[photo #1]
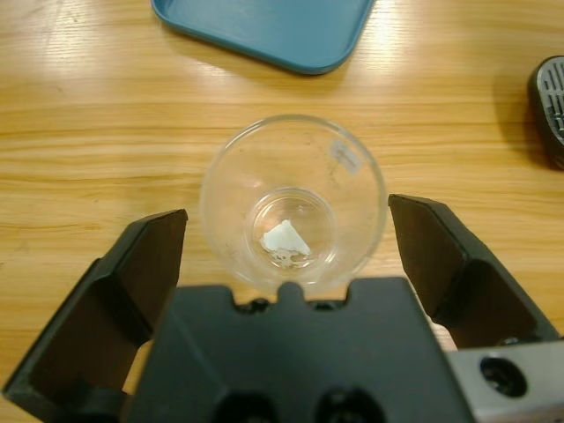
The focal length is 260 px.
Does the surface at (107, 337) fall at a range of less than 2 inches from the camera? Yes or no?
No
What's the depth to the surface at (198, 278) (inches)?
6.9
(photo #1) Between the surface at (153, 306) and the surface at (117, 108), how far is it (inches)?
7.2
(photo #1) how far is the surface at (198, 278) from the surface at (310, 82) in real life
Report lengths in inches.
6.7
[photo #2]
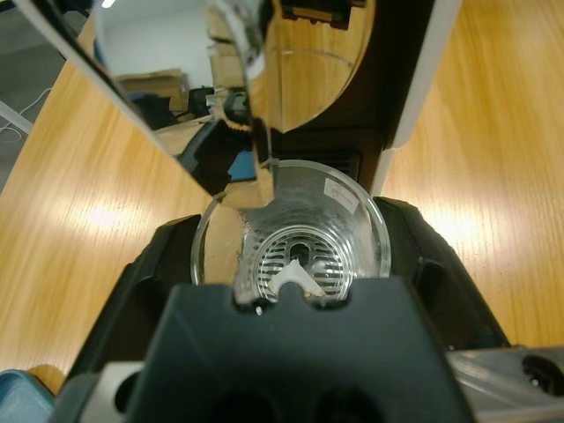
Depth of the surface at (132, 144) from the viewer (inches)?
11.2
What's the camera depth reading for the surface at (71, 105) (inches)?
12.9
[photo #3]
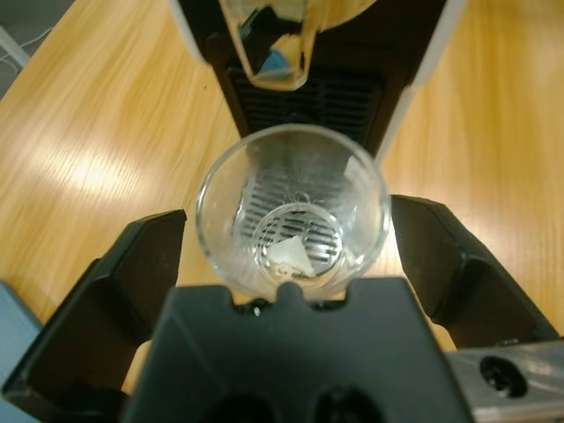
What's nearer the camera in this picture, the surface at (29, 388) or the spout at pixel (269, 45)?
surface at (29, 388)
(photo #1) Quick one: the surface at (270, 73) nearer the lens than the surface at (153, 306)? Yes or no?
No
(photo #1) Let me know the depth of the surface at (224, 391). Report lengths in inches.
1.6
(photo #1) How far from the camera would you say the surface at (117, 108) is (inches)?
7.9
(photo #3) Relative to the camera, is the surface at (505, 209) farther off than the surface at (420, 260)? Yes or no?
Yes
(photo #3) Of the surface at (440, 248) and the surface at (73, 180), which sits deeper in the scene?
surface at (73, 180)
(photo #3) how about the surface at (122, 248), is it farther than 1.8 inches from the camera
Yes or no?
Yes
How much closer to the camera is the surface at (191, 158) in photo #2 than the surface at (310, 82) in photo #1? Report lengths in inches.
5.7
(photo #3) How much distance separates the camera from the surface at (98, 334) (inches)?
2.8
